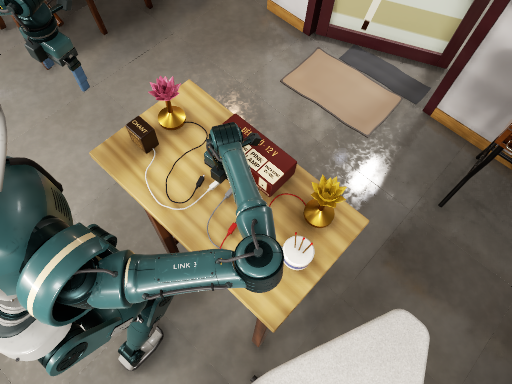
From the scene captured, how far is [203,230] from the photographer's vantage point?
1056 millimetres

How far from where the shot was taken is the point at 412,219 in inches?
77.73

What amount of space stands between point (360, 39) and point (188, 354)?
2039mm

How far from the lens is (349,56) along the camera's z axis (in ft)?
8.06

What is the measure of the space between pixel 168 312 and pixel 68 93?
1392mm

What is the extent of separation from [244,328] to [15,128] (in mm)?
1618

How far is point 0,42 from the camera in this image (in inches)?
94.86

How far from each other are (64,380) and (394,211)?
5.460 ft

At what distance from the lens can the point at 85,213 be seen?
1.92m

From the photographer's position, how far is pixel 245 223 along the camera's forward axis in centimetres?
71.1

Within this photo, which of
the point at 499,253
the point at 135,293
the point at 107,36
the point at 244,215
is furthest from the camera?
the point at 107,36

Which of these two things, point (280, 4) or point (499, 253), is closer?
point (499, 253)

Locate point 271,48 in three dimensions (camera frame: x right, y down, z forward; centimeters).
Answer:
(9.7, -90.0, 247.2)

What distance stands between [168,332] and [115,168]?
873 mm

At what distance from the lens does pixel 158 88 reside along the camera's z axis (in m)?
1.09

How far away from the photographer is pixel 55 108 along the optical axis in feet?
7.22

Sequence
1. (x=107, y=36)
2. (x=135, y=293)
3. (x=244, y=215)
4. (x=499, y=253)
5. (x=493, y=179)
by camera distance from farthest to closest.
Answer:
(x=107, y=36)
(x=493, y=179)
(x=499, y=253)
(x=244, y=215)
(x=135, y=293)

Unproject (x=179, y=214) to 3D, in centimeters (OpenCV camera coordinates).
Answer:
(-20.9, 6.1, 107.5)

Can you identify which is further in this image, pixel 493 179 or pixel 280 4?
pixel 280 4

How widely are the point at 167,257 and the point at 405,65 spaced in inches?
88.94

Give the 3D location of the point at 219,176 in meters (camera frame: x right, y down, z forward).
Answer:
(-0.086, -0.036, 0.925)

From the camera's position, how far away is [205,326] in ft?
5.60

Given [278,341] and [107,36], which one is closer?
[278,341]
